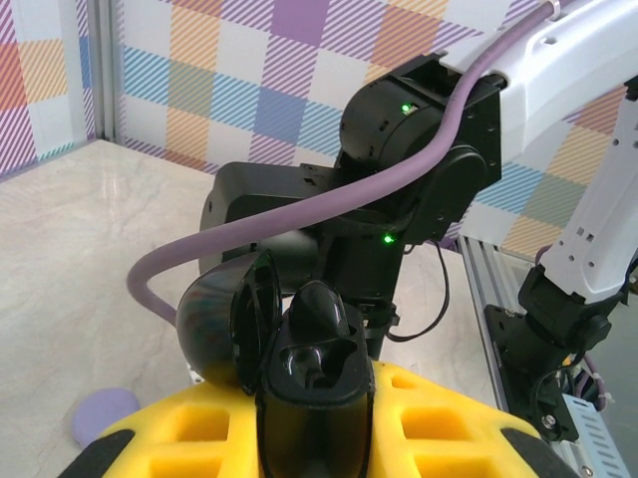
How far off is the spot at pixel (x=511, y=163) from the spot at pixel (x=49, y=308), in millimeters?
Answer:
Looks like 717 mm.
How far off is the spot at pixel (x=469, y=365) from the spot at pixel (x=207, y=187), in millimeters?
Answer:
Looks like 492 mm.
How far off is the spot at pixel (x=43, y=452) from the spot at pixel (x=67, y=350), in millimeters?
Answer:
Looks like 97 mm.
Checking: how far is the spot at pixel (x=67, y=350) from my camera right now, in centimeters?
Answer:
36.5 cm from the camera.
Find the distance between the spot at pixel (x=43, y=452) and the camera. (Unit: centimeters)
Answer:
The camera is 29.1 cm from the spot at pixel (x=43, y=452).
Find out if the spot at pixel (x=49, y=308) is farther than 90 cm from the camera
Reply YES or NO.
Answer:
NO
